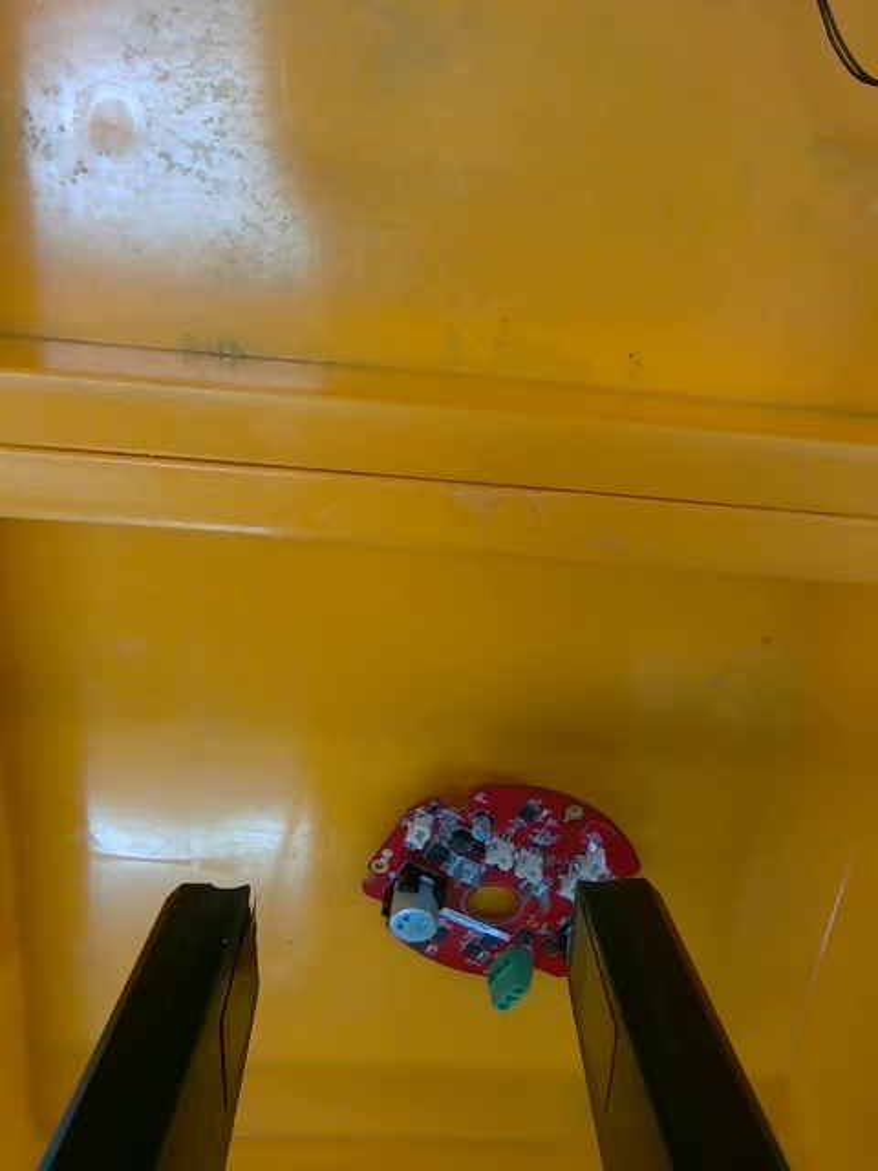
1. For a two-finger grasp, how wide is the green connector at <513, 974>, in mm? A rough figure will do. Number only.
16
2. How far does the red circuit board at <540, 848> lie from the point of view of this shot, in mm? A rough figure will do. Number only.
237
